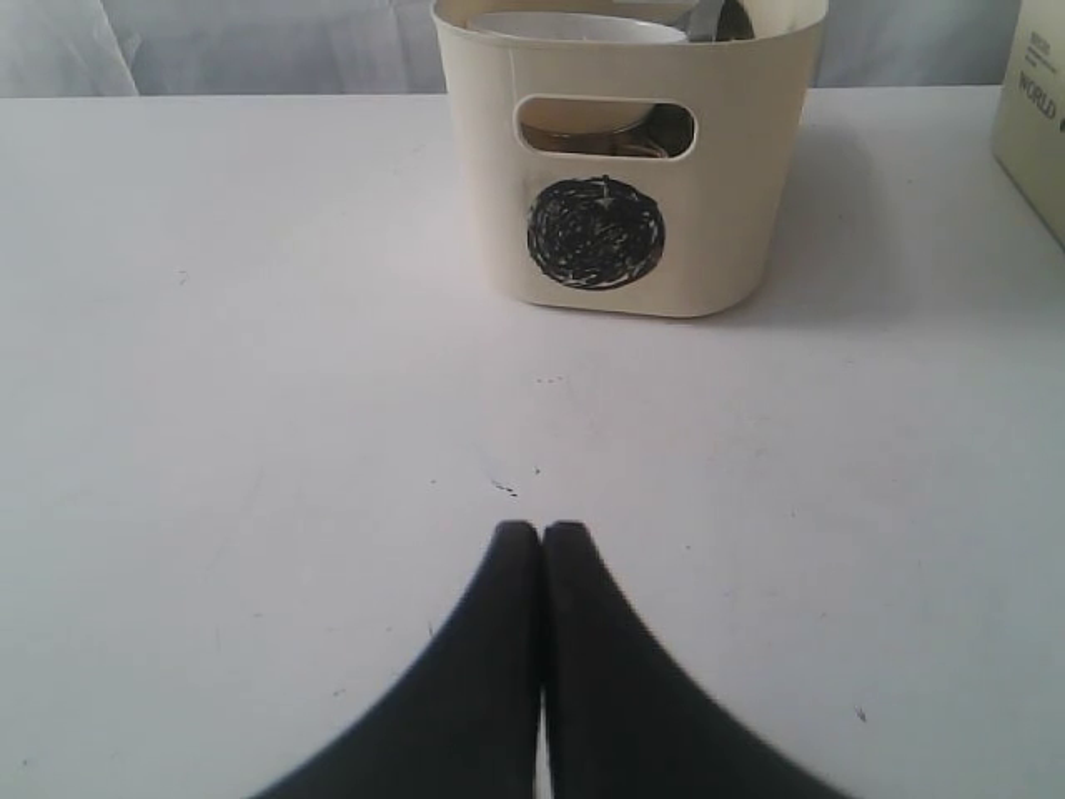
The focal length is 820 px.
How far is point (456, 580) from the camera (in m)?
0.300
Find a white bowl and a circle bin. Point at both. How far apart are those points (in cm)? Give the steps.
White bowl: at (571, 117), depth ≈ 37.7 cm
Circle bin: at (659, 237), depth ≈ 38.5 cm
Gap in the image plane ≈ 6.8 cm
Depth gap = 38.5 - 37.7 = 0.8 cm
Distance = √(gap in the image plane² + depth gap²) = √(6.8² + 0.8²) = 6.8 cm
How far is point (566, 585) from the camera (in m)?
0.095
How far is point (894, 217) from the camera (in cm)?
49.7
